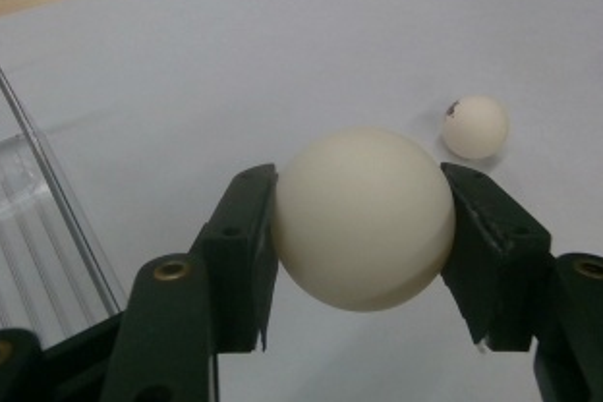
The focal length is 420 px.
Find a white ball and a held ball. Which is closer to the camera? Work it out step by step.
White ball: at (364, 219), depth: about 6.9 cm
Held ball: at (474, 124), depth: about 24.7 cm
Depths: 6.9 < 24.7
Answer: white ball
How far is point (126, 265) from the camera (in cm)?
21.1
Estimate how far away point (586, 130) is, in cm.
29.9
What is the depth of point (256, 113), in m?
0.277
